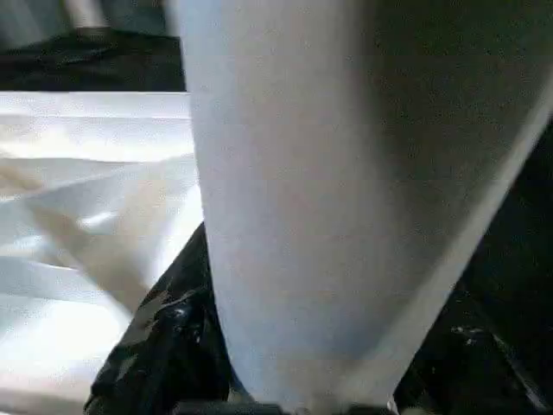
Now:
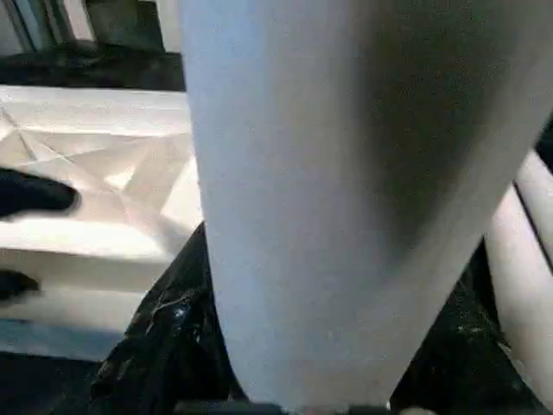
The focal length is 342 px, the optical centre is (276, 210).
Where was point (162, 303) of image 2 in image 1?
on the gripper
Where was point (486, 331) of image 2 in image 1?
on the gripper
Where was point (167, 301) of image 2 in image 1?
on the gripper
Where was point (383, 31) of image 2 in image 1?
out of view
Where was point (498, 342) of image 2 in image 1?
on the gripper
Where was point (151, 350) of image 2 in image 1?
on the gripper
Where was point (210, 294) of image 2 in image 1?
on the gripper
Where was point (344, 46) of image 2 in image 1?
out of view
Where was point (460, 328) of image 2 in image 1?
on the gripper
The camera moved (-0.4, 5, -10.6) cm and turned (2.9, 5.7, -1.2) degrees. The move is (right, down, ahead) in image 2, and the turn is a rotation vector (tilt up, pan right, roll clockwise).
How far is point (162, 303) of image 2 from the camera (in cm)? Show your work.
Match in image 1: it moves with the camera, so can't triangulate
Depth: about 7.3 cm
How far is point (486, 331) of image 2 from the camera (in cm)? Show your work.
Match in image 1: it moves with the camera, so can't triangulate
Depth: about 6.7 cm
